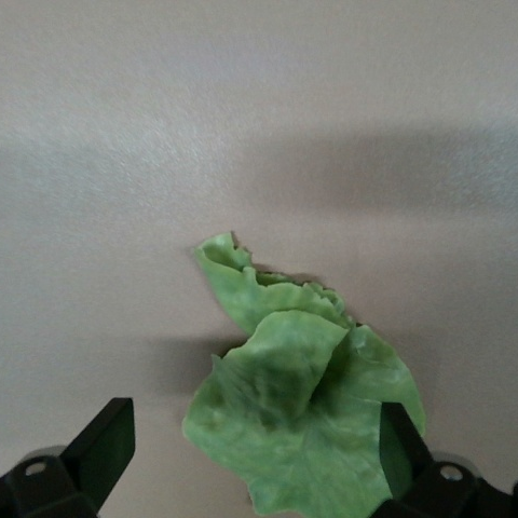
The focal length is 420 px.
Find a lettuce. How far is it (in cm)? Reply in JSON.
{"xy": [284, 412], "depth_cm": 17.3}
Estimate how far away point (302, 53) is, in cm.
15.8
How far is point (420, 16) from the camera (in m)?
0.153
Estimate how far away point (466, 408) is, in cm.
18.8
